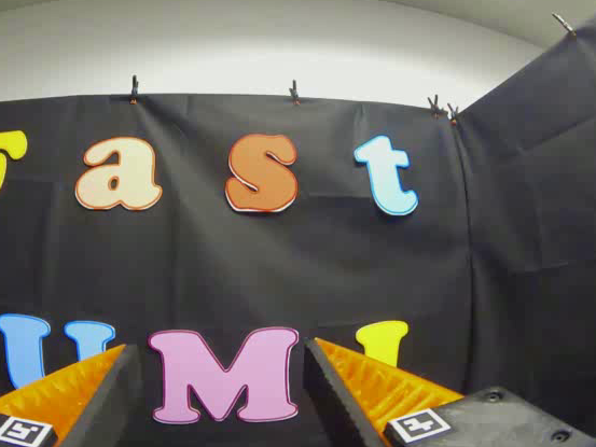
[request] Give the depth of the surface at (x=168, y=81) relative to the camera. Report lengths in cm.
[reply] Estimated at 151.3 cm.
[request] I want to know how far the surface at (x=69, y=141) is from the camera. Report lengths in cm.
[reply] I'd say 83.2 cm.
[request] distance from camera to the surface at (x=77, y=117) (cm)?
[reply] I'd say 86.3 cm.
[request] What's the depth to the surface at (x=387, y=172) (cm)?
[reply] Its depth is about 108.4 cm.
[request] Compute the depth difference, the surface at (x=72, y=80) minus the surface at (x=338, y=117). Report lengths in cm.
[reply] Just about 26.1 cm.
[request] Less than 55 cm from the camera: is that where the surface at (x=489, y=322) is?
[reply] No
